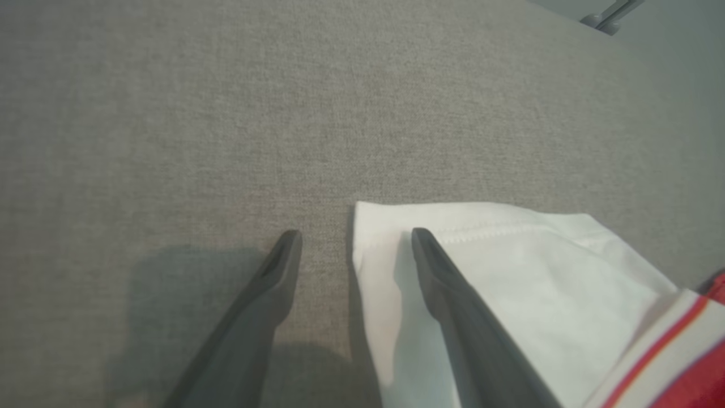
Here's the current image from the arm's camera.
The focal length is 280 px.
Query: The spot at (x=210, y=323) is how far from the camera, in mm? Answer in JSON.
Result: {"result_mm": 70}
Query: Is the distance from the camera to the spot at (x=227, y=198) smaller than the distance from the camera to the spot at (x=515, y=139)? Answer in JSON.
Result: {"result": true}
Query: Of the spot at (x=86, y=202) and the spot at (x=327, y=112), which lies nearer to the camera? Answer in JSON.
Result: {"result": "spot at (x=86, y=202)"}
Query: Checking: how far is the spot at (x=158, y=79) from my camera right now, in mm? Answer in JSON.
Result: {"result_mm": 80}
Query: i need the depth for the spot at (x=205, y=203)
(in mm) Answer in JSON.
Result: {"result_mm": 76}
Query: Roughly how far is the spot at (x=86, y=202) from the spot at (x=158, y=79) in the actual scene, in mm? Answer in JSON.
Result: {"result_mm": 40}
